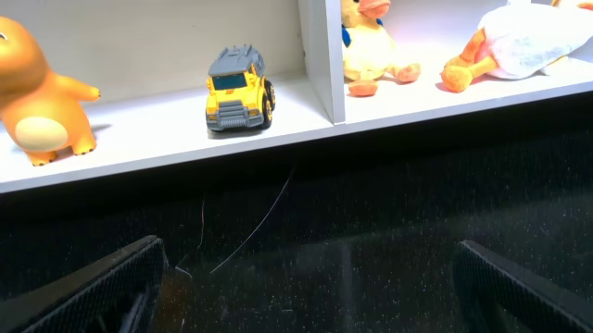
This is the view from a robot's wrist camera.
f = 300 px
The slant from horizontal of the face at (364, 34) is 48 deg.
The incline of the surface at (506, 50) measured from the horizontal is 78 deg.
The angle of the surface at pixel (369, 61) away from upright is 20 deg.
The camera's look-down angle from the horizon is 35 deg.
